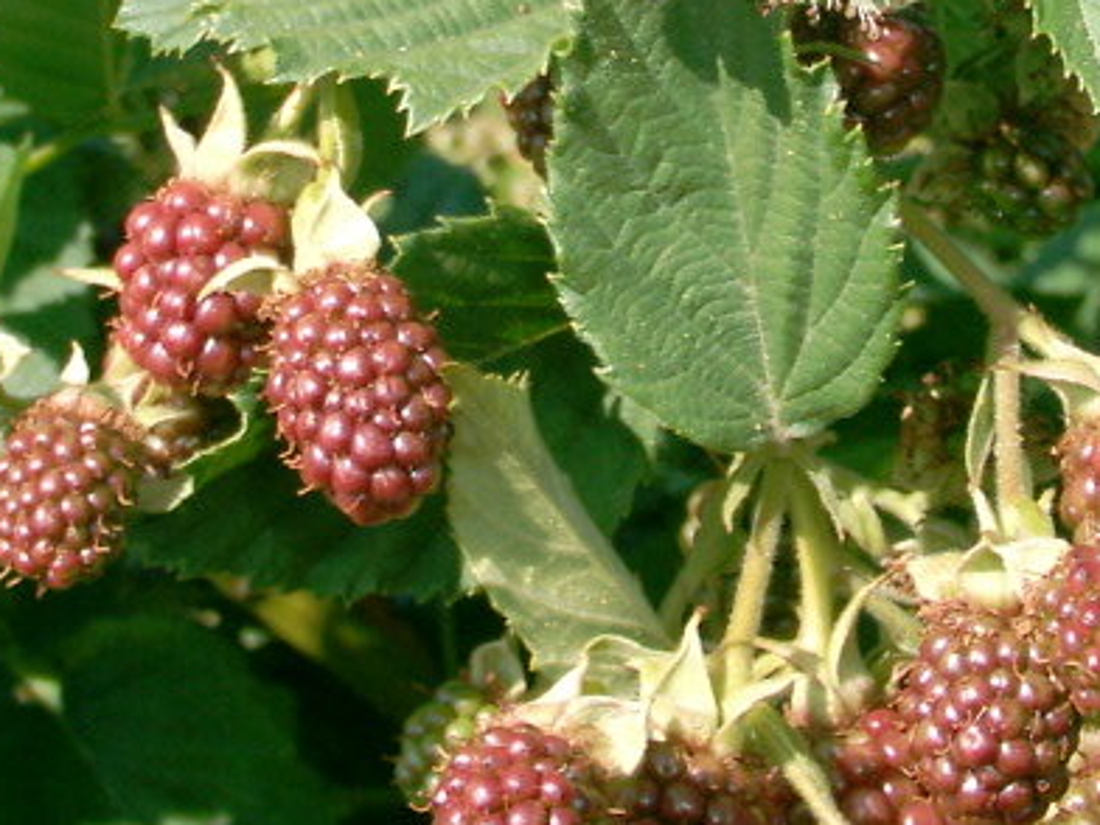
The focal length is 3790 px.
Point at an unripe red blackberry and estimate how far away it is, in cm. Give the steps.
Location: (357, 391)
Endpoints: (332, 267), (385, 520)
Size in pixels = √((385 − 332)² + (520 − 267)²) = 258 px
Real size ≈ 2.0 cm
Distance = focal length × real size ÷ size in pixels = 3790 × 2.0 ÷ 258 = 29.4 cm
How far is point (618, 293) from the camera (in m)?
0.298
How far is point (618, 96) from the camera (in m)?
0.299
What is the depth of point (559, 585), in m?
0.302
